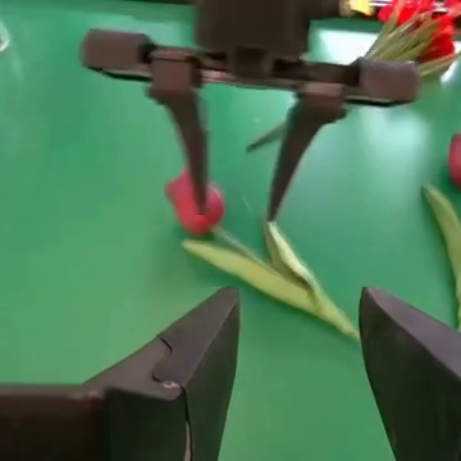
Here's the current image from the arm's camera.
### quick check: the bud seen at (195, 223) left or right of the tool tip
Confirmed: left.

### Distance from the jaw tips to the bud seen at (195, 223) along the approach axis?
16.8 cm in the pointing direction.

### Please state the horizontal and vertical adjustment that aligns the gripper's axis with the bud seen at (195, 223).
Move 4.7 cm to the left and 3.3 cm down.

